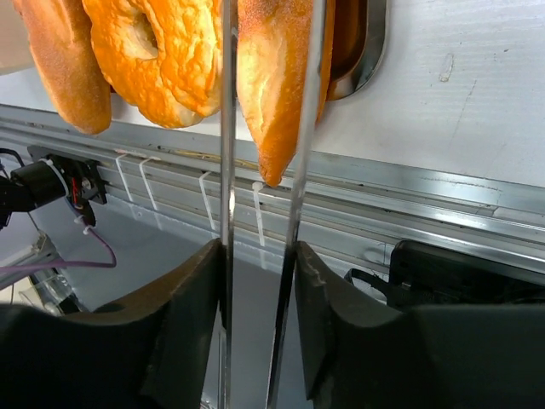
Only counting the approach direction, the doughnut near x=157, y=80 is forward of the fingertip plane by 13.1 cm.
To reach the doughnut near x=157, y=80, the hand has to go left.
